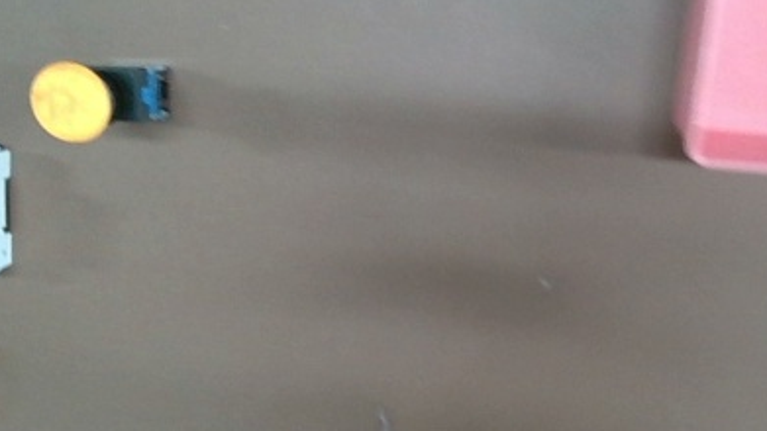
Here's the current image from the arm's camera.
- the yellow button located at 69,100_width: 4.0 centimetres.
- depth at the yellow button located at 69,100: 36.6 centimetres.
